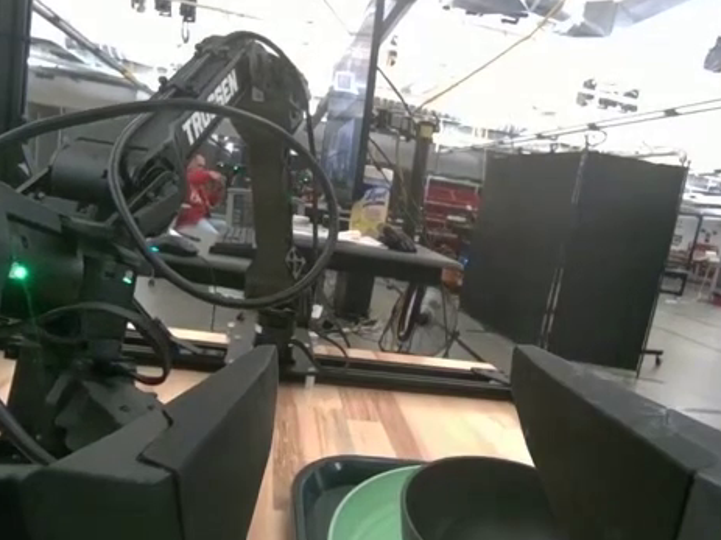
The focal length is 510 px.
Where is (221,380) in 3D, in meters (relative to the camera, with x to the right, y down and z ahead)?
(-0.023, 0.019, 0.084)

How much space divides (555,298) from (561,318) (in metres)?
0.185

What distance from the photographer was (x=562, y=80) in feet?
15.870

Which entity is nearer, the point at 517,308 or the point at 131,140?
the point at 131,140

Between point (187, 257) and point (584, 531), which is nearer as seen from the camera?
point (584, 531)

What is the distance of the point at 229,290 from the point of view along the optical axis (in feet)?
3.714

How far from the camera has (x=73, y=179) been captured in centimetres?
29.8

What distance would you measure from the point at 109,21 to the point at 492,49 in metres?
3.414

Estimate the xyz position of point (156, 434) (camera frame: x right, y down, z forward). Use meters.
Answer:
(-0.027, 0.022, 0.065)

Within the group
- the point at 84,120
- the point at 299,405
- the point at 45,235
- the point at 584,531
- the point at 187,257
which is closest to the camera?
the point at 584,531

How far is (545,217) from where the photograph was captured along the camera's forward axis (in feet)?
13.638

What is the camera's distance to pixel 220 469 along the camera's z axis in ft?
0.233

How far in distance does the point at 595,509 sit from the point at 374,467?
16.79 inches

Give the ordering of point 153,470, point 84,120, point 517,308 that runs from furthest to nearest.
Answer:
point 517,308, point 84,120, point 153,470

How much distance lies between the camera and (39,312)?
0.246 m

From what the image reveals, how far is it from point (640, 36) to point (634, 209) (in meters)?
1.850

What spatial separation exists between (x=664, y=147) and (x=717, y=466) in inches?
229.54

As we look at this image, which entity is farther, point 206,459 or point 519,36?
point 519,36

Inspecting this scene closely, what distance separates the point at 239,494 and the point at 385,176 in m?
1.488

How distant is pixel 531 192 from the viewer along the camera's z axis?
4366 mm

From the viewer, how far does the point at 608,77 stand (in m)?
4.786

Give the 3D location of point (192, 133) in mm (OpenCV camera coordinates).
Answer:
(-122, -99, 363)

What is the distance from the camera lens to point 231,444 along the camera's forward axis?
0.245ft
